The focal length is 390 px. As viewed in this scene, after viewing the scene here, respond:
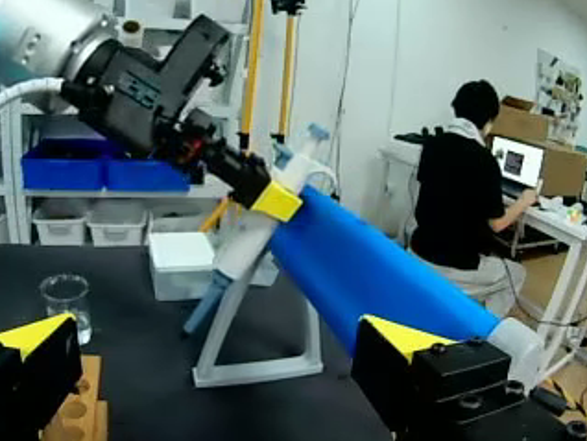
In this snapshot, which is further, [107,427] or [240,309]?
[240,309]

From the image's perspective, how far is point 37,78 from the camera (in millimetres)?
209

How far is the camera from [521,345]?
0.433ft

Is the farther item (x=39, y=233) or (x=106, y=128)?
(x=39, y=233)

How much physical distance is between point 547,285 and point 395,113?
1.779 m

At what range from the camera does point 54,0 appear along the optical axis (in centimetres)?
20.1

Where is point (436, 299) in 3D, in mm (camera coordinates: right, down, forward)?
(71, 39, 180)

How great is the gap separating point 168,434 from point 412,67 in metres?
2.961

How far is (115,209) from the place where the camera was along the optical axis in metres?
2.029

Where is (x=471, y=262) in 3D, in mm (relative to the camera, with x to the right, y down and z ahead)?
(773, 193, 1553)

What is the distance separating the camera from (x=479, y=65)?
9.833 ft

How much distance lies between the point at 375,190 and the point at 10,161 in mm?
2482

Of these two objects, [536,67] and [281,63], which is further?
[536,67]

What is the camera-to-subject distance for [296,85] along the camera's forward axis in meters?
2.446

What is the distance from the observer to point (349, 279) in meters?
0.243

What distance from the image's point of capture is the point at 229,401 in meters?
0.420

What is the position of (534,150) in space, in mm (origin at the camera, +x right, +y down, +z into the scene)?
(1273, -319, 1725)

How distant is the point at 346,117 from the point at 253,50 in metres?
1.132

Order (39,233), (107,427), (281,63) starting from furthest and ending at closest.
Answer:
(281,63) > (39,233) > (107,427)

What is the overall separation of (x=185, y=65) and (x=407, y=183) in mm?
2853

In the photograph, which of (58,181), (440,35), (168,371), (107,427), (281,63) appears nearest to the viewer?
(107,427)

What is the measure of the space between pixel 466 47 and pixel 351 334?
133.79 inches

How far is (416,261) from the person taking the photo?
211 millimetres
